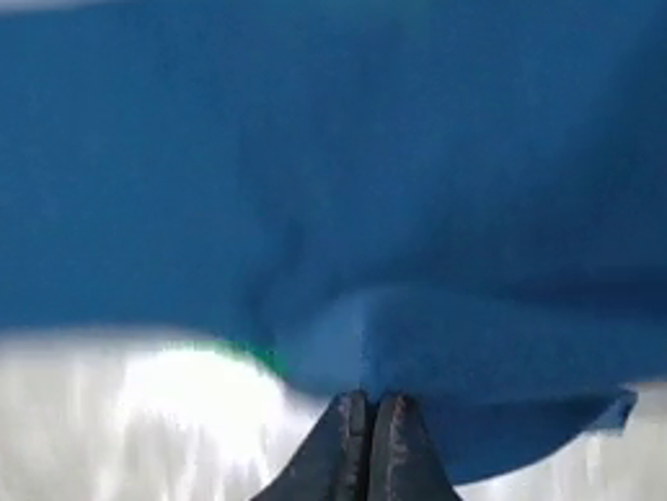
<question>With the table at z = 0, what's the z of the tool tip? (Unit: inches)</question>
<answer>The drop is 6.3 inches.</answer>
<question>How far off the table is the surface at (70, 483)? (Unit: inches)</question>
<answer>It's 0.0 inches up.</answer>
